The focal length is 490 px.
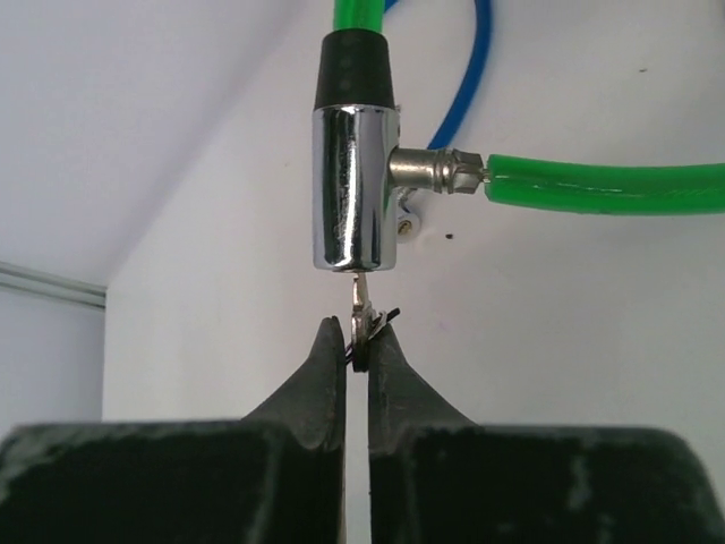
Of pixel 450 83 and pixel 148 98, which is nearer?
pixel 450 83

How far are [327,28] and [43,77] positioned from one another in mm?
334

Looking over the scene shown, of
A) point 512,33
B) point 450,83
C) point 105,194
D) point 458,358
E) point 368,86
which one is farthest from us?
point 105,194

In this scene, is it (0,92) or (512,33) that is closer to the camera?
(512,33)

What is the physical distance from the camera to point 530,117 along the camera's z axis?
1.016 ft

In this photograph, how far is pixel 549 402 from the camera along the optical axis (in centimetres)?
25.1

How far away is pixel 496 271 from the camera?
29.6 cm

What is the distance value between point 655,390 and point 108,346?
0.738 m

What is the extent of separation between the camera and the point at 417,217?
13.75 inches

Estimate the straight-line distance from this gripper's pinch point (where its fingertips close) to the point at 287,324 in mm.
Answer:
292

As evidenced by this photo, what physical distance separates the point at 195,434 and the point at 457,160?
9.8cm

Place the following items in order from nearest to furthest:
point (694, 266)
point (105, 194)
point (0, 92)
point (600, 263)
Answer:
point (694, 266), point (600, 263), point (0, 92), point (105, 194)

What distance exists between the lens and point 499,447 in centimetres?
3.4

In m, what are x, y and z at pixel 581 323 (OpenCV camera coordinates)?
(0.114, 0.027, 0.252)

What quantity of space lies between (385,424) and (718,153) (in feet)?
0.781

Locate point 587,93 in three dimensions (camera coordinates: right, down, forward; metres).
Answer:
(0.133, -0.106, 0.286)

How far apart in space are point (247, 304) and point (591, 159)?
1.117 ft

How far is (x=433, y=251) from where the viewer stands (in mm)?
337

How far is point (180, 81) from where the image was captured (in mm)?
606

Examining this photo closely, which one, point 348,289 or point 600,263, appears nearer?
point 600,263

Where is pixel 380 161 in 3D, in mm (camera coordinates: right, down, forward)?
(4, -27, 118)

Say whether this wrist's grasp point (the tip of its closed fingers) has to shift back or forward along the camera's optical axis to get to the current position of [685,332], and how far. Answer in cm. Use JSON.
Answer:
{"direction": "forward", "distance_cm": 6.8}

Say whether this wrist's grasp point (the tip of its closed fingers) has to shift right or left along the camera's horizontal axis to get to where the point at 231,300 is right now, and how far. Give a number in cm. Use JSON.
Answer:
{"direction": "left", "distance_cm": 13.7}

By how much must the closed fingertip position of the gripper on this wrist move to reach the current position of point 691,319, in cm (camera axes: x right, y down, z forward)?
(14.9, 0.3, 6.8)

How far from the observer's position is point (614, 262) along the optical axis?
248 mm

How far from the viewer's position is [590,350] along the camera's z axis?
245 millimetres

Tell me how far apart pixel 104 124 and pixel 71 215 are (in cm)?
16.5
